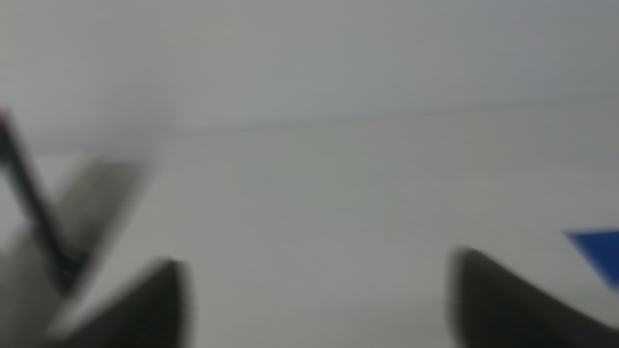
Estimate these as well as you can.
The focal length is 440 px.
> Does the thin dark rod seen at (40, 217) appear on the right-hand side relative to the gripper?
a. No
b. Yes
a
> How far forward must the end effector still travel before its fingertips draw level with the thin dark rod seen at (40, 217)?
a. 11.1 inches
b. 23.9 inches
a
